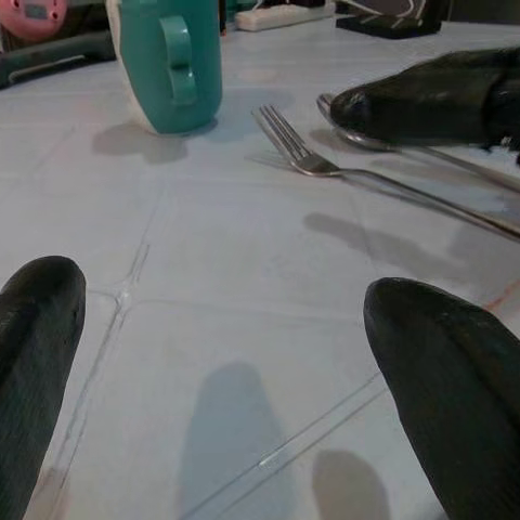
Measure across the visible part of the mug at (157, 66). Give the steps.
Actual size ≈ 7.2 cm
Endpoints: (122, 68), (221, 64)
Apparent size = √((221 - 122)² + (68 - 64)²) = 99 px
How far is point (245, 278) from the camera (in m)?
0.19
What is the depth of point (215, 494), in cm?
12.0
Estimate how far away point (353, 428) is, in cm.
13.1
